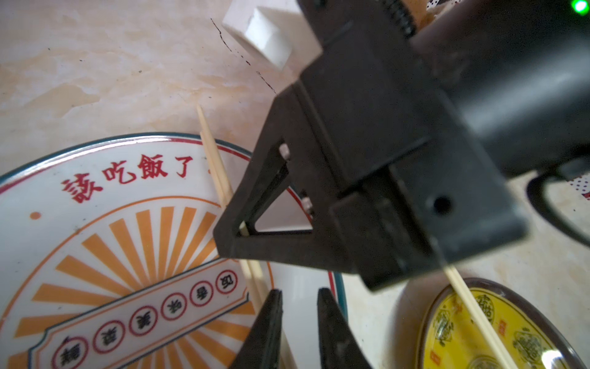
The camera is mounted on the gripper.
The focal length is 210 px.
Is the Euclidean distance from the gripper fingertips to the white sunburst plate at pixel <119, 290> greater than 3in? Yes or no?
Yes
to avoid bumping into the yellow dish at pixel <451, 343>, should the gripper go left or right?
Left
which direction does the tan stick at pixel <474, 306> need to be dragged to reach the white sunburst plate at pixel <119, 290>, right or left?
Left
